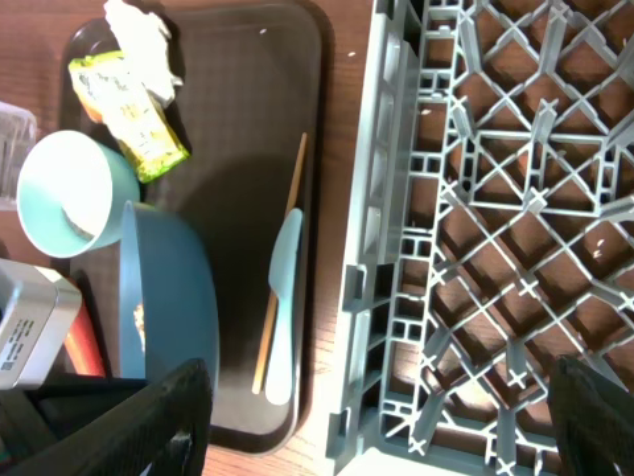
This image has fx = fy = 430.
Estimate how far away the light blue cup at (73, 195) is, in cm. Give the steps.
True size ~ 11.9 cm
Endpoints: (45, 253), (99, 144)
Apparent size = sqrt((99 - 45)**2 + (253 - 144)**2) = 122 px
Depth = focal length * true size / apparent size = 430 * 11.9 / 122 = 41.9 cm
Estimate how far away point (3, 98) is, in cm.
49.4
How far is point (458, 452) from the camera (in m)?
0.340
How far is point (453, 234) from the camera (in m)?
0.347
